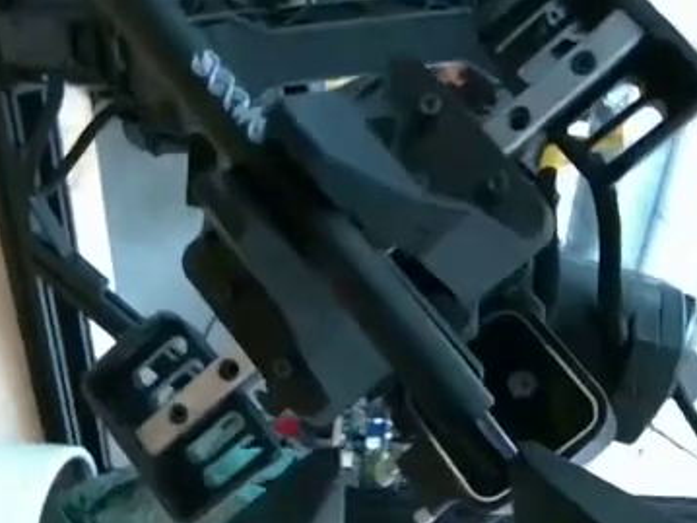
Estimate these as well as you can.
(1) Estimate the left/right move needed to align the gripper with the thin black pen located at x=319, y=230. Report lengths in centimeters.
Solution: left by 1.9 centimeters
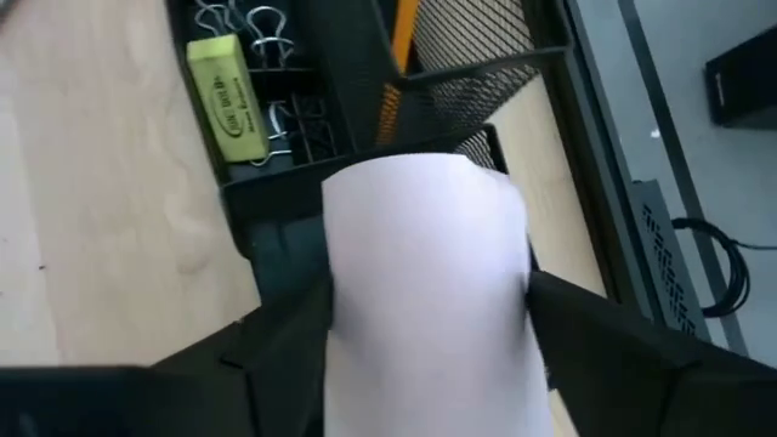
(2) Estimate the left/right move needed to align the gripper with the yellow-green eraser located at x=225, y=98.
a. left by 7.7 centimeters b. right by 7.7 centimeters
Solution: a
